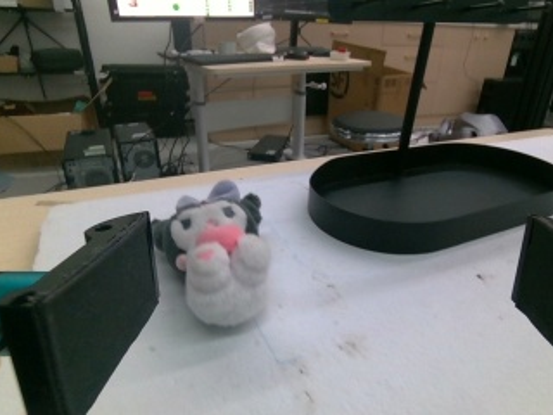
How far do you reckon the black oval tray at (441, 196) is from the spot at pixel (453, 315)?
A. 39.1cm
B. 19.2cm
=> B
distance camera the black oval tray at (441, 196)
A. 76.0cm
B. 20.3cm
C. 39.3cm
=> C
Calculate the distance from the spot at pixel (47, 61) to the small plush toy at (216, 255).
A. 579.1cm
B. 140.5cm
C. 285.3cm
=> C
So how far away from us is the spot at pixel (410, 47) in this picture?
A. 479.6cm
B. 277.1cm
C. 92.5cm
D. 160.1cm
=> B
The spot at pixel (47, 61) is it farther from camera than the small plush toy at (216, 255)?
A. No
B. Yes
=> B
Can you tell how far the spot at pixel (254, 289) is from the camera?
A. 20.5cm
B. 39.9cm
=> A
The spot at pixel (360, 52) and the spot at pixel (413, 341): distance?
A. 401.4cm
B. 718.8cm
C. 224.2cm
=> C
